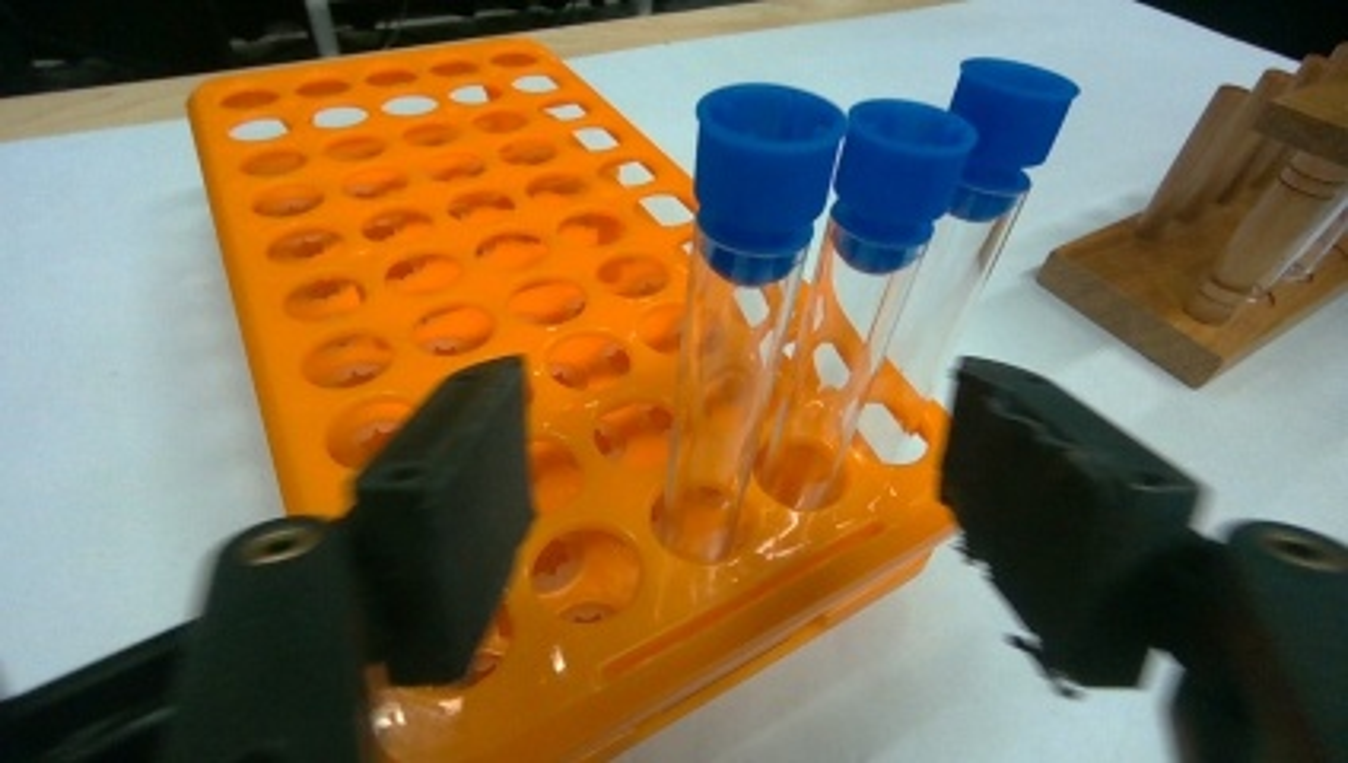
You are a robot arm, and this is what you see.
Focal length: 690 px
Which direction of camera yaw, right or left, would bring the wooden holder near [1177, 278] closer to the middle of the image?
right

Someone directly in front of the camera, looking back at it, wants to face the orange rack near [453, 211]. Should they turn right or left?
right

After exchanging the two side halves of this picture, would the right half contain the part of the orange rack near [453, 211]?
yes

